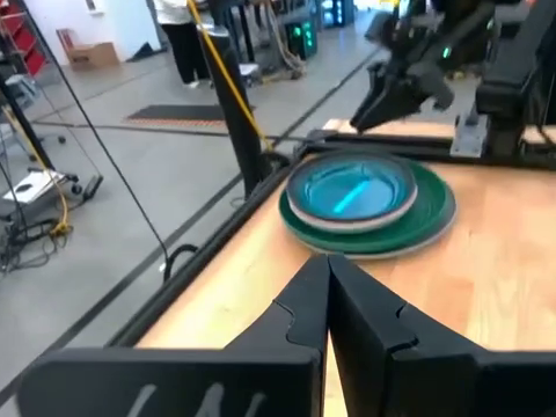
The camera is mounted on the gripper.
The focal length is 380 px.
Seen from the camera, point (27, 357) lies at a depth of one hundred seventy-one centimetres.
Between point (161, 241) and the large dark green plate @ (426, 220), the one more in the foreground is the large dark green plate @ (426, 220).
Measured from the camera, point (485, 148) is sixty-six centimetres away.
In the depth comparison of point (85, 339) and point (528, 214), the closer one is point (528, 214).
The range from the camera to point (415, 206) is fifty-five centimetres.
